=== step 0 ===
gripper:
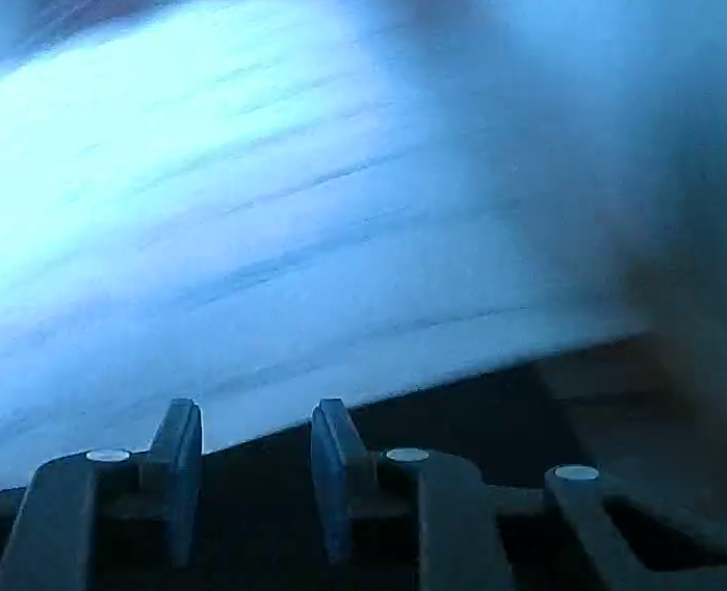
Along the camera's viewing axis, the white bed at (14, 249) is 40.5 cm out.
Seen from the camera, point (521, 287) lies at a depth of 30.6 cm.
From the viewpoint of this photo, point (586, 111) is 114.6 cm away.
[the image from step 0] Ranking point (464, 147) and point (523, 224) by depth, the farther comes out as point (464, 147).
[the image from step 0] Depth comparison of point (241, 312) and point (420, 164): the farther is point (420, 164).
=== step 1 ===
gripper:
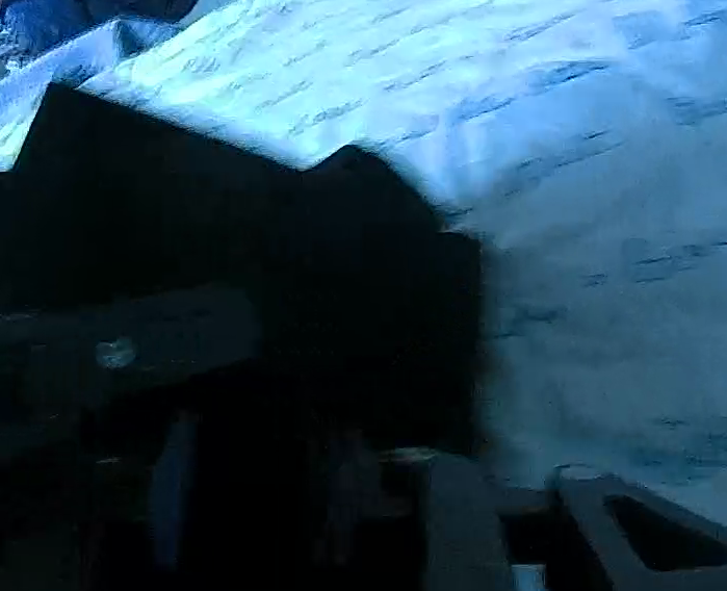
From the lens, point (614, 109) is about 28.5 cm away.
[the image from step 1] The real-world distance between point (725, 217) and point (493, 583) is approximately 17.8 cm.
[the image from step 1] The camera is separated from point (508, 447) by 18.7 cm.
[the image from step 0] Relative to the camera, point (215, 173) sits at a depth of 42.7 cm.
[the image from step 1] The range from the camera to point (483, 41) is 40.0 cm.
